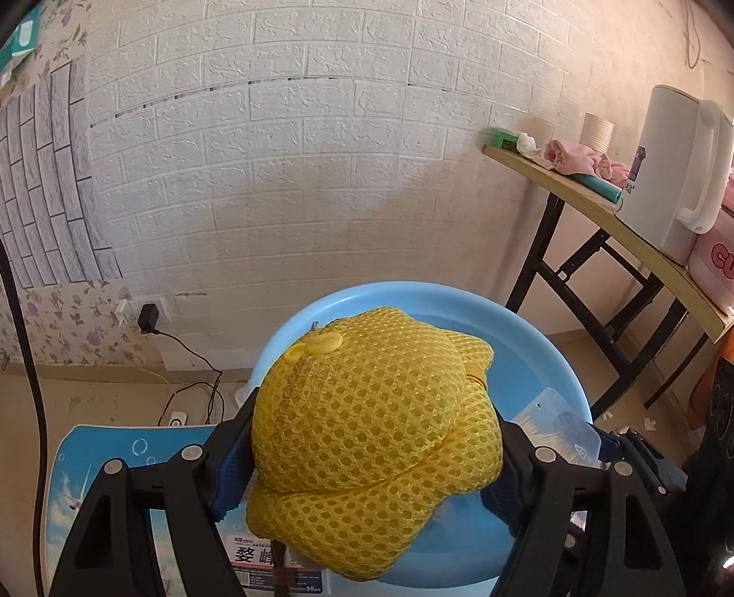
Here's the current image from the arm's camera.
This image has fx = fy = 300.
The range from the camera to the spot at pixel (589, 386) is 97.5 cm.
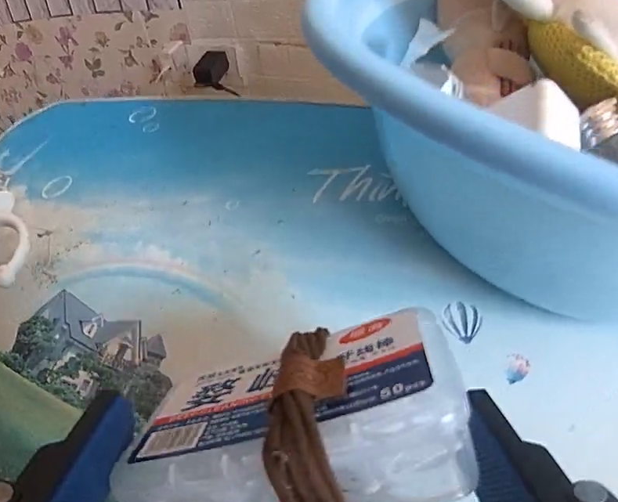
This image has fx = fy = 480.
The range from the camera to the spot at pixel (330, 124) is 28.0 cm.
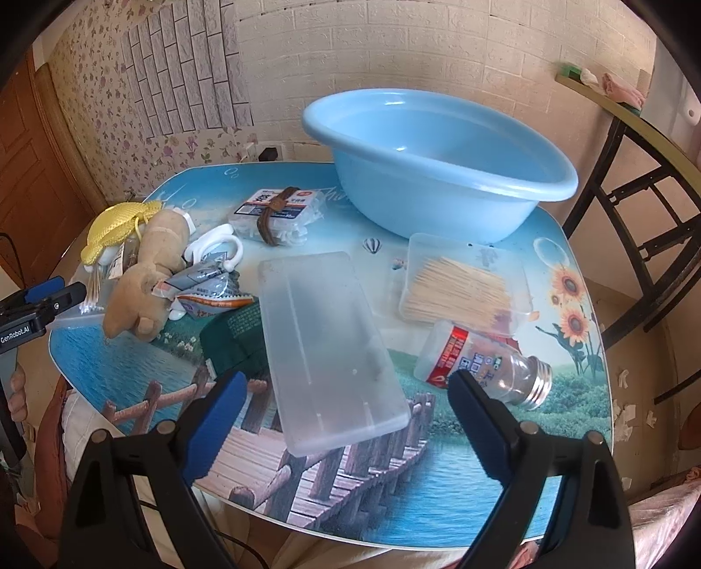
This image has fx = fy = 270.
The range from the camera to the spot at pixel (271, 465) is 12.5 cm.
